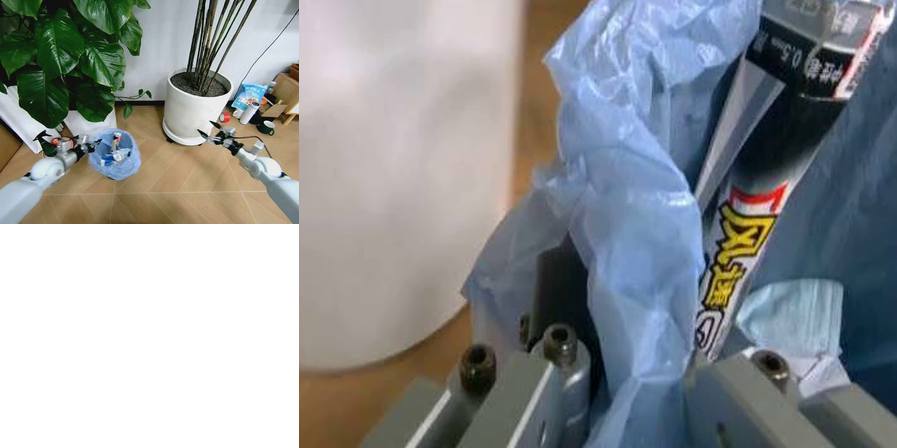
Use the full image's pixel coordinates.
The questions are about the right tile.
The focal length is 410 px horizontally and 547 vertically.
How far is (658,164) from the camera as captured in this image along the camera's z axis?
0.330ft

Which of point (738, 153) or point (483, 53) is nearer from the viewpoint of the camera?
point (738, 153)

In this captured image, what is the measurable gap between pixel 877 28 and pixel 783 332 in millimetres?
111

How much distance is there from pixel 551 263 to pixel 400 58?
163 mm

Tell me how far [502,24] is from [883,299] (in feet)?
0.899

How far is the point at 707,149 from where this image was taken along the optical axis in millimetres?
165

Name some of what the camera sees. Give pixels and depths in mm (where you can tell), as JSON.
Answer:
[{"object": "puffy light-blue bag", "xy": [629, 226]}, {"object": "black printed wrapper", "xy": [745, 240], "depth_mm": 169}]

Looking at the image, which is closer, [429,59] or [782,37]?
[782,37]

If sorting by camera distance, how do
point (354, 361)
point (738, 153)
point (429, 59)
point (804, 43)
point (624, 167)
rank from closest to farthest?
point (624, 167)
point (804, 43)
point (738, 153)
point (429, 59)
point (354, 361)

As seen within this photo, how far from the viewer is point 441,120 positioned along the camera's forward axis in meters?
0.271

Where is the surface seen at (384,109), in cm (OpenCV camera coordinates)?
(-12.6, -5.1, 23.2)

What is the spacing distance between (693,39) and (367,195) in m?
0.222

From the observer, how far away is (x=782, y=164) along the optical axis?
0.510ft

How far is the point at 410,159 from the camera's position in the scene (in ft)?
0.874

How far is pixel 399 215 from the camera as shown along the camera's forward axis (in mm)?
286

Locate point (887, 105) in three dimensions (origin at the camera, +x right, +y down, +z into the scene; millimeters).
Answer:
(123, -38, 187)

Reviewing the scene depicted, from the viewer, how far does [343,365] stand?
0.350m

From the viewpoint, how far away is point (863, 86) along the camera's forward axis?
0.605 feet
